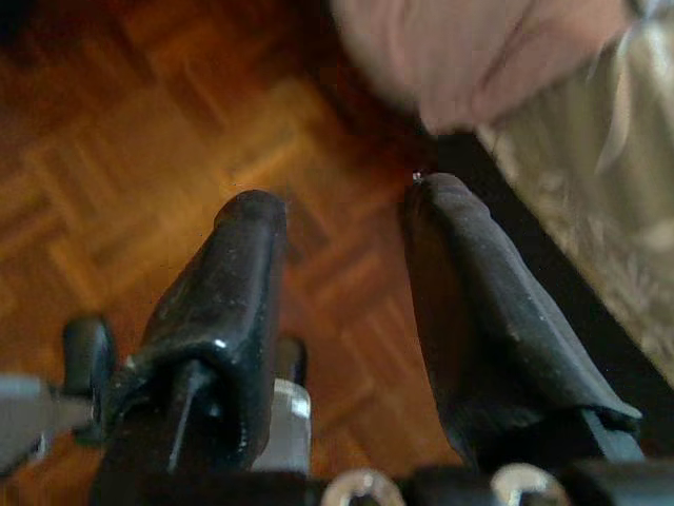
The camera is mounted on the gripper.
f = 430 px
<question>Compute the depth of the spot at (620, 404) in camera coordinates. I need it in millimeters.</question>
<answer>63</answer>
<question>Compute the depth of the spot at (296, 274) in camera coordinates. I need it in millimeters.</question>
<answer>691</answer>
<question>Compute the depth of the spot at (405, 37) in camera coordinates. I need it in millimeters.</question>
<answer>482</answer>
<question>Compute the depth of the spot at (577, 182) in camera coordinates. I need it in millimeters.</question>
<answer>411</answer>
